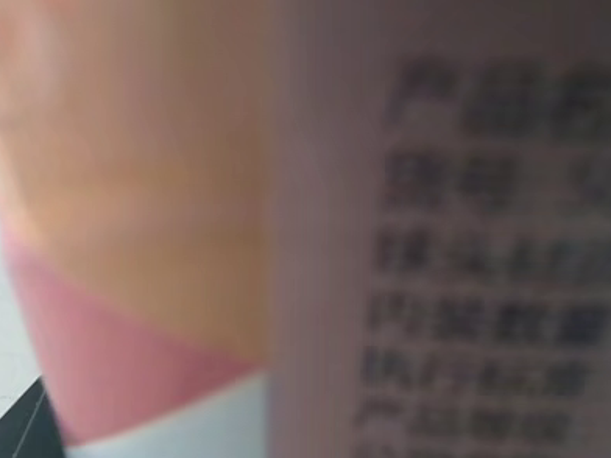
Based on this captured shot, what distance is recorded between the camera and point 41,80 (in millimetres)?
51

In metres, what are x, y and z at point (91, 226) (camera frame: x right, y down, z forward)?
(-0.019, 0.000, 0.053)

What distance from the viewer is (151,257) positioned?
0.165ft

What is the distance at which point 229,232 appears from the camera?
0.154 ft

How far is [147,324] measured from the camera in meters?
0.05

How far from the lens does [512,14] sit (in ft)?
0.13

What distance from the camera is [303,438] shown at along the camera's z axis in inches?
2.00

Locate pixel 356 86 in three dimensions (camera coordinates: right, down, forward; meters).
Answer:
(0.003, -0.009, 0.042)

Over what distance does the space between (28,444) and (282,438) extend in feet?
0.10

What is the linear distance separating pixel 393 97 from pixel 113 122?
0.02 metres

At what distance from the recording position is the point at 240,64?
0.141 ft

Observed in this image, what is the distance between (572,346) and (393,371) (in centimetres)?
1.4

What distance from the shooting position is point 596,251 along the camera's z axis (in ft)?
0.15

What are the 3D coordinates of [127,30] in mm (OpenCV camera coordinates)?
(-13, -14, 45)

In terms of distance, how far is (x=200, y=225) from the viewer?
4.8 centimetres
